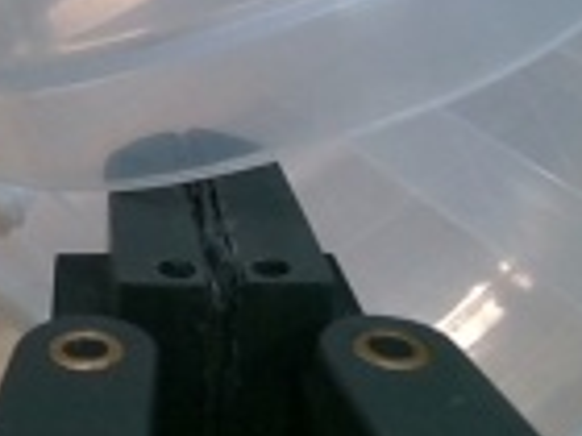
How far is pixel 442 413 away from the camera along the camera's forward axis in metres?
0.070

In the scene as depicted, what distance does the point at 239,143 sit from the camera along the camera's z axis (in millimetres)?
99

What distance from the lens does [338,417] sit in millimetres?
72

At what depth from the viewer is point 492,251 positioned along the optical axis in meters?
0.325

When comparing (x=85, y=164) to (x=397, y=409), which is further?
(x=85, y=164)

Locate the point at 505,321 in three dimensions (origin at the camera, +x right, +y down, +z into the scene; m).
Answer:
(0.064, 0.032, 0.306)

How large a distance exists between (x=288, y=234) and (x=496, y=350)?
0.219 m

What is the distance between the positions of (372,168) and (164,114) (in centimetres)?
25.1

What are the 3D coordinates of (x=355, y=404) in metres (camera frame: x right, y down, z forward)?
(0.004, 0.014, 0.070)

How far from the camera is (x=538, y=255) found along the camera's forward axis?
32.7 centimetres

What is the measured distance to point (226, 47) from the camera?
3.74 inches

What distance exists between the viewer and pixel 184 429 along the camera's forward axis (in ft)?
0.273

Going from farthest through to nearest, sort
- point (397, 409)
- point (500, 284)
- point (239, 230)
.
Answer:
point (500, 284), point (239, 230), point (397, 409)

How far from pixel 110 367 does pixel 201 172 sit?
3.4cm

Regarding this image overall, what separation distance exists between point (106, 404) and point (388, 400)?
21 millimetres

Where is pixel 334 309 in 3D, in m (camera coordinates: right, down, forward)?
(0.003, 0.008, 0.084)

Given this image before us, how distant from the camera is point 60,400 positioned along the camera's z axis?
0.214 feet

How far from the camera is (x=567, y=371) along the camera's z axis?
0.967 feet

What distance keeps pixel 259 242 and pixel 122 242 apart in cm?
1.3

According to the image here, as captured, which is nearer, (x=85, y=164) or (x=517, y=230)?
(x=85, y=164)

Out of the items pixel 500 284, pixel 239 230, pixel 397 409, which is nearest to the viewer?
pixel 397 409

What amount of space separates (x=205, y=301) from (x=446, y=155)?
279 millimetres
